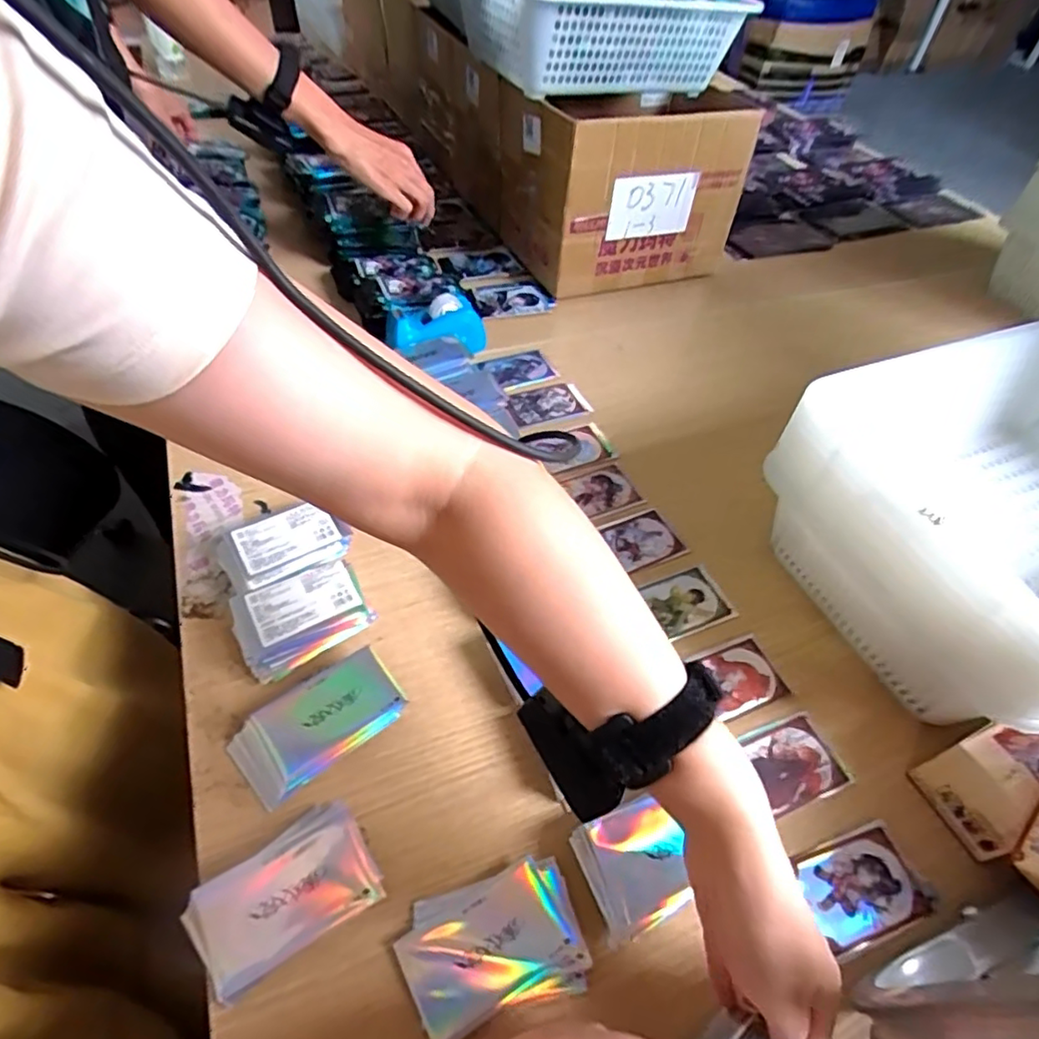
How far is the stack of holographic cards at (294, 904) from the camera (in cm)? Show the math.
Edges: (199, 958), (365, 842)
True size ≈ 12.3 cm
Apparent size = √((365 − 199)² + (958 − 842)²) = 203 px
Focal length ≈ 610 px
Depth = focal length × true size / apparent size = 610 × 12.3 / 203 = 37.0 cm
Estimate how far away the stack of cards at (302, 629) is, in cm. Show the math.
Edges: (238, 644), (364, 598)
True size ≈ 10.8 cm
Apparent size = √((364 − 238)² + (644 − 598)²) = 134 px
Depth = focal length × true size / apparent size = 610 × 10.8 / 134 = 49.2 cm
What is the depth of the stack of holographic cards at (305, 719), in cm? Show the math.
Edges: (242, 776), (388, 672)
True size ≈ 12.9 cm
Apparent size = √((388 − 242)² + (776 − 672)²) = 179 px
Depth = focal length × true size / apparent size = 610 × 12.9 / 179 = 44.0 cm
